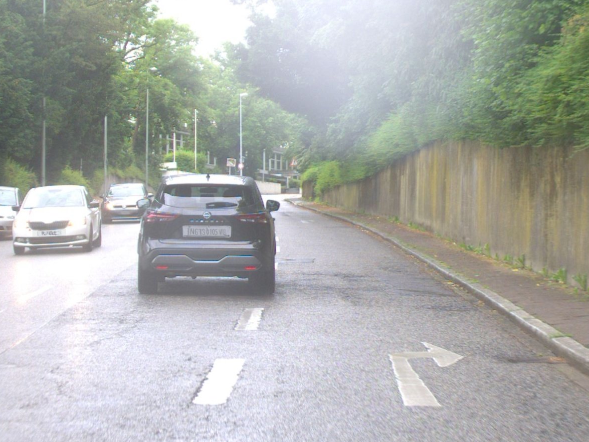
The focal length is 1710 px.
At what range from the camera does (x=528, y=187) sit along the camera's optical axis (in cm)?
2864

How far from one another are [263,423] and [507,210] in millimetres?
21232

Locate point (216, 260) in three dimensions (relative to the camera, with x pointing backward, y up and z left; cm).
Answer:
(-2165, -50, 99)

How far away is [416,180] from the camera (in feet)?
179

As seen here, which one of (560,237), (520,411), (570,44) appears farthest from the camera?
(560,237)

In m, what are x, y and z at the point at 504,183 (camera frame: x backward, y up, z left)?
(-32.27, 0.70, -3.98)

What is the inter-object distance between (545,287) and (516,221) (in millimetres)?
7029

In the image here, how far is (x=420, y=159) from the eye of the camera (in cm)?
5372

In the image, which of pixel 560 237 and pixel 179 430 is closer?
pixel 179 430

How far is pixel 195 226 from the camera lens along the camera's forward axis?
21.7 meters

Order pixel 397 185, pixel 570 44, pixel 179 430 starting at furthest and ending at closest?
pixel 397 185 > pixel 570 44 > pixel 179 430

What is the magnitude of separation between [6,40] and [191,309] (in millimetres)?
32026

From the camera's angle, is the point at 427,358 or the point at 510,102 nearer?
the point at 427,358

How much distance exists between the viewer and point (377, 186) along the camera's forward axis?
236 feet

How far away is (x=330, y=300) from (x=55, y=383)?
31.1 ft

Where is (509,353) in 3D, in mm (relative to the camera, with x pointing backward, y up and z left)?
(-15479, -1191, -1944)

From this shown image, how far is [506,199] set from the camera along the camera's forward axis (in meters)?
31.9

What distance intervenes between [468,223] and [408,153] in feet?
50.3

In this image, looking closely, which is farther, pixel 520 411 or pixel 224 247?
pixel 224 247

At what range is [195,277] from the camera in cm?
2177

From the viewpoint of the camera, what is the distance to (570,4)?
2283 centimetres

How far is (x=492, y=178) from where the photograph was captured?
3456cm

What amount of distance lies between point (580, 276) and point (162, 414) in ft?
41.9
